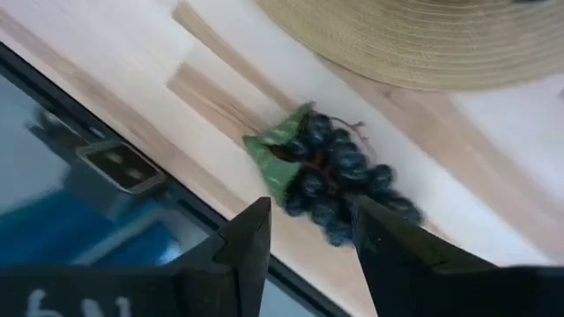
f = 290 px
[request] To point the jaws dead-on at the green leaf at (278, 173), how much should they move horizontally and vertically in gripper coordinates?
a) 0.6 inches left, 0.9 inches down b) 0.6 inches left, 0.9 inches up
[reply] a
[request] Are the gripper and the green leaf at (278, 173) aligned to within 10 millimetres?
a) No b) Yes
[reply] a
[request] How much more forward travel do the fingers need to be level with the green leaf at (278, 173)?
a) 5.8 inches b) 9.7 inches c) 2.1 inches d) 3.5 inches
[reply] d
